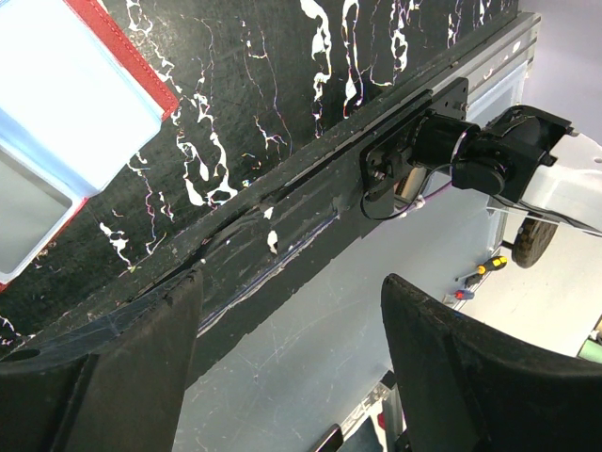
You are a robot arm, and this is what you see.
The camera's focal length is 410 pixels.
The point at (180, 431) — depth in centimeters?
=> 40.8 centimetres.
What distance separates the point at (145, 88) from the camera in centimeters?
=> 24.6 centimetres.
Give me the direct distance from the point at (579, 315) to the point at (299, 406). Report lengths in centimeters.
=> 270.1 centimetres.
